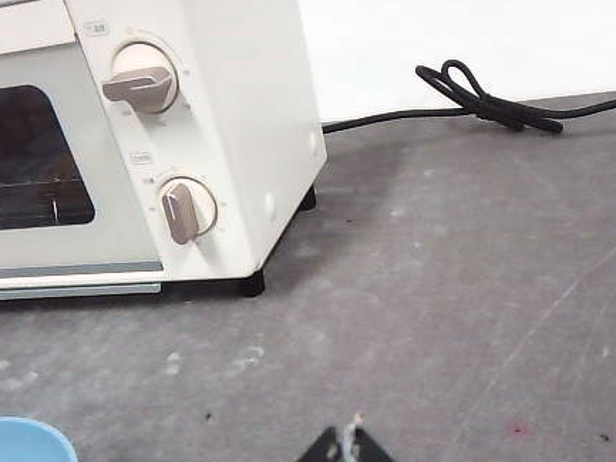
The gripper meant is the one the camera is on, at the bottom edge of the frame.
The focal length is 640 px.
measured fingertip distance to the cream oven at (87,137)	31.4cm
